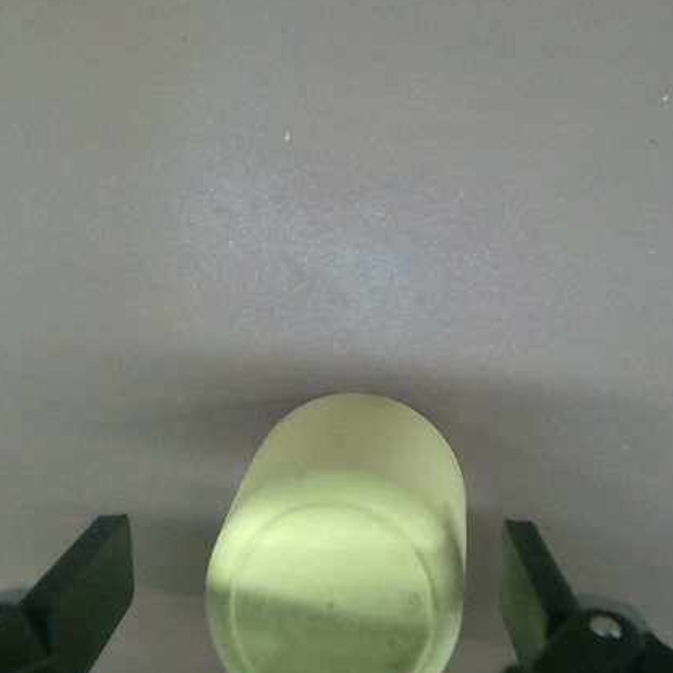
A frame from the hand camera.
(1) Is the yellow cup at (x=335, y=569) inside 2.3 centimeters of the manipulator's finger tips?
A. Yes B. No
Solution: B
